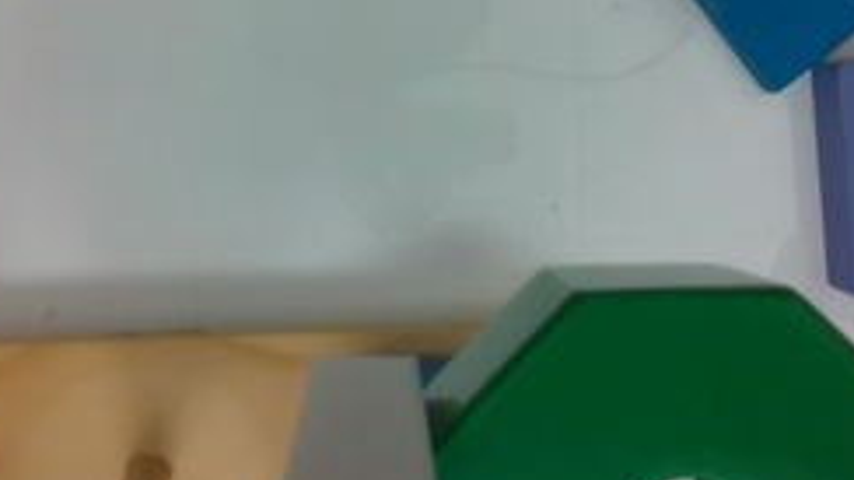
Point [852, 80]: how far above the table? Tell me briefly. Measured up from the table, point [852, 80] is at 1.7 cm.
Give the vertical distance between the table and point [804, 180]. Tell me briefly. Point [804, 180] is 0.0 cm above the table.
